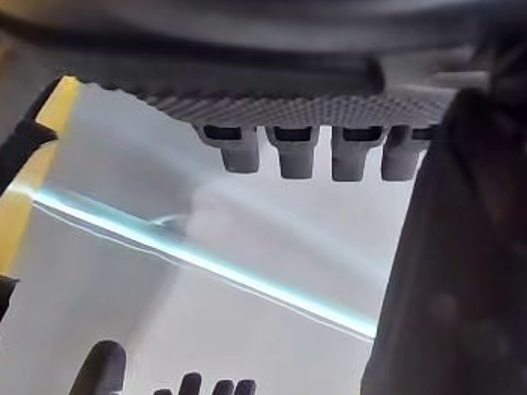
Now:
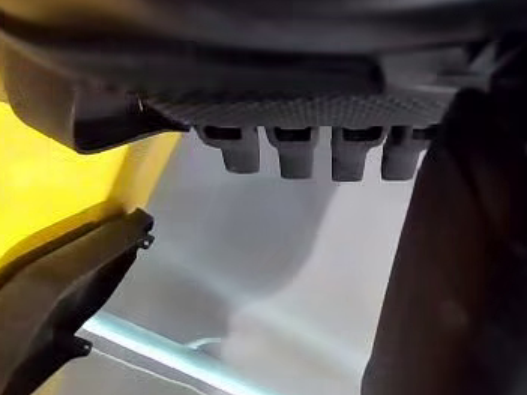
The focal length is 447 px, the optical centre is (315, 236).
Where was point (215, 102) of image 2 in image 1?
on the gripper
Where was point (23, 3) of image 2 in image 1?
on the gripper
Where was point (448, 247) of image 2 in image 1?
on the gripper
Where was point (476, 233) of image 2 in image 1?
on the gripper
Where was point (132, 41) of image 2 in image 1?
on the gripper
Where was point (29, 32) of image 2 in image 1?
on the gripper
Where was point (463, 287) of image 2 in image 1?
on the gripper
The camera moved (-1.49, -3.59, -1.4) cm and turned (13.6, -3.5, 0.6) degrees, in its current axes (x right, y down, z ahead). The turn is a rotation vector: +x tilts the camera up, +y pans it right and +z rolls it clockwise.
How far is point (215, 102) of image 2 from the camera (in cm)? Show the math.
Match in image 1: it moves with the camera, so can't triangulate
Depth ≈ 6.5 cm
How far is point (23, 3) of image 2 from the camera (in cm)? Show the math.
Match in image 1: it moves with the camera, so can't triangulate
Depth ≈ 4.9 cm
